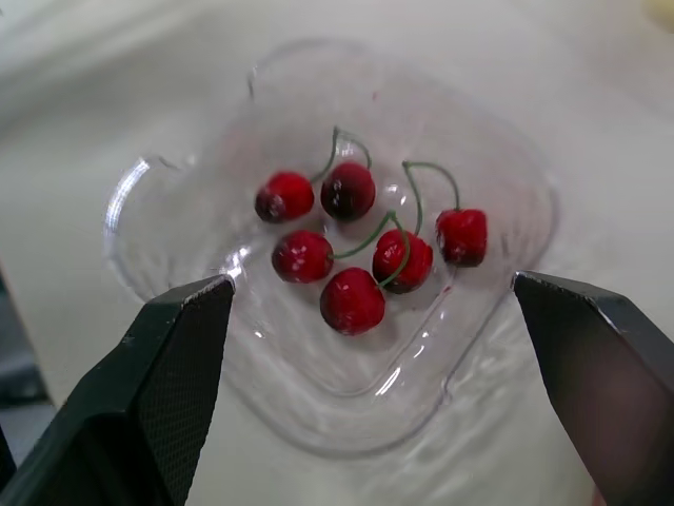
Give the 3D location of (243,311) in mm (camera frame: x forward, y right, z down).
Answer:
(224, -50, 30)

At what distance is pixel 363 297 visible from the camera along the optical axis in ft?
0.659

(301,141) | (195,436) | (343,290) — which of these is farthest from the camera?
(301,141)

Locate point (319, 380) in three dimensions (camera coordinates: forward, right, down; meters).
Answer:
(0.209, -0.009, 0.063)

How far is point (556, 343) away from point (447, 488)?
0.463 feet

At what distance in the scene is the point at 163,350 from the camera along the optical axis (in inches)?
2.50

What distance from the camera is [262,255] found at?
235mm

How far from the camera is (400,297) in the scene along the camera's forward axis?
223mm

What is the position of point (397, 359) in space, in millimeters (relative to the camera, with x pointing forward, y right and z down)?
(211, 31, 53)

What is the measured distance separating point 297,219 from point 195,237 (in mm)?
61

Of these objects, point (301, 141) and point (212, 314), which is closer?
point (212, 314)

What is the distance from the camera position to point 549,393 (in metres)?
0.084

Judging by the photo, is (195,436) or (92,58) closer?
(195,436)

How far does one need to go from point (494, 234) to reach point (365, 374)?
0.103 m

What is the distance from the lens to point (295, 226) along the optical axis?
0.779 feet

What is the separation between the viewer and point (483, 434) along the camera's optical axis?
196mm

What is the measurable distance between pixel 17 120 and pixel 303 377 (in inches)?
10.36

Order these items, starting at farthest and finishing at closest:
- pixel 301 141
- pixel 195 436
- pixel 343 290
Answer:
pixel 301 141, pixel 343 290, pixel 195 436

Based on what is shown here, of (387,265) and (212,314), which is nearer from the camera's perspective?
(212,314)

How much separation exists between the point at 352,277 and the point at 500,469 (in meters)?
0.114

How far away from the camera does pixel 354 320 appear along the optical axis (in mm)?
199

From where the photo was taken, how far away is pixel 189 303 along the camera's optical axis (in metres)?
0.075
